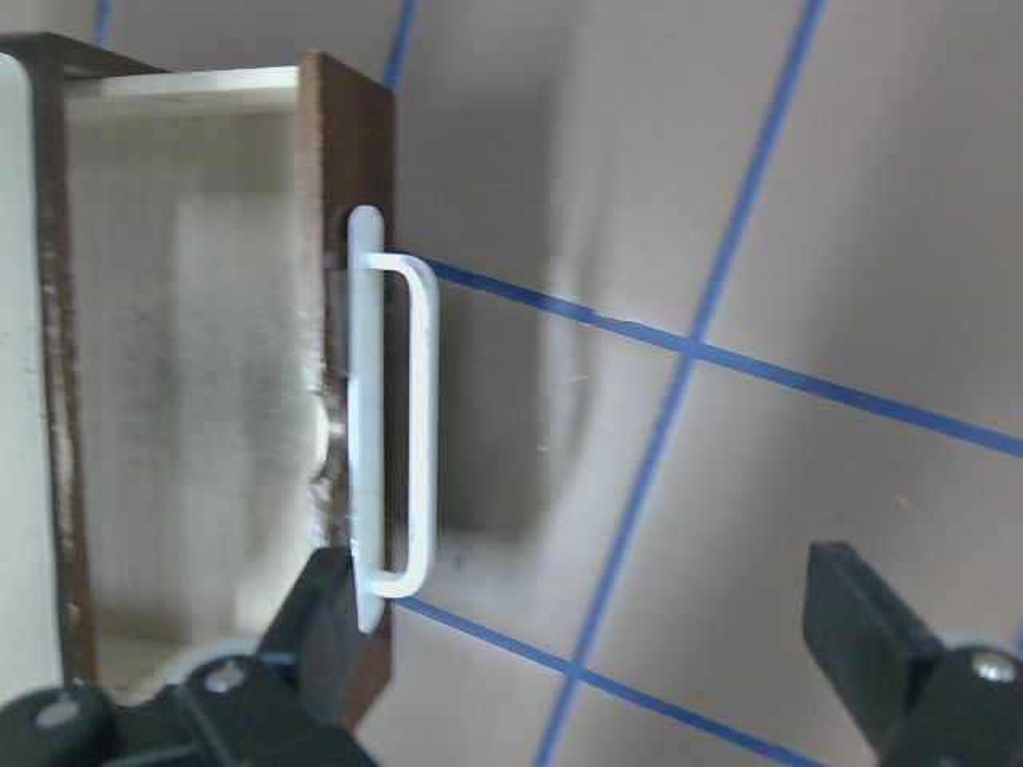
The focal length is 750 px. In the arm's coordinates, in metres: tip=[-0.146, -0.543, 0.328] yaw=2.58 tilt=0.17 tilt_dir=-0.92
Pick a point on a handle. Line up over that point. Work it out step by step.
Handle: at (378, 584)
Spot straight below the gripper: (636, 369)
Offset right in the image ~ -0.119 m
Offset up in the image ~ -0.088 m
Image right, in the arm's axes = (cos(yaw), sin(yaw)) = (cos(2.58), sin(2.58)) = (-0.846, 0.533)
Image up, in the arm's axes = (-sin(yaw), cos(yaw)) = (-0.533, -0.846)
Move = offset right * image right + offset up * image up = -0.119 * (-0.846, 0.533) + (-0.088) * (-0.533, -0.846) = (0.148, 0.011) m
New position = tip + move = (-0.146, -0.543) + (0.148, 0.011) = (0.002, -0.532) m
Distance to move = sqrt(0.148**2 + 0.011**2) = 0.148 m
Lined up to begin with (within 0.02 m)? 0.148 >= 0.02, so no
